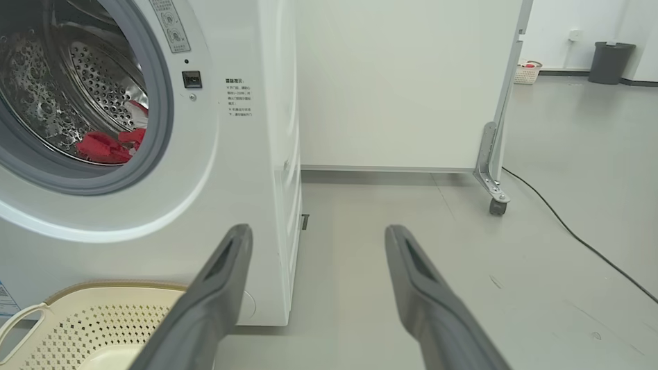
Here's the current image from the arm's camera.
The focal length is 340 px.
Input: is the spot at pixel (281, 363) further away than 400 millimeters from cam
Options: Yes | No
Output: Yes
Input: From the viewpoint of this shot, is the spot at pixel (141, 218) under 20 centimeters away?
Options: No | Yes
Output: No
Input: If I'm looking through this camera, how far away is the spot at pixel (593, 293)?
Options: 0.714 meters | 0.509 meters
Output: 0.714 meters
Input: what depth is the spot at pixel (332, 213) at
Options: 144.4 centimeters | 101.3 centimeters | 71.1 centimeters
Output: 101.3 centimeters
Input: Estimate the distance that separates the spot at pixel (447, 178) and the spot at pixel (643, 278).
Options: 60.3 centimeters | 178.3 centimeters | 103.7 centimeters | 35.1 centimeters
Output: 60.3 centimeters
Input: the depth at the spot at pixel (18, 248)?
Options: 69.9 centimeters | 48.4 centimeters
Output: 48.4 centimeters
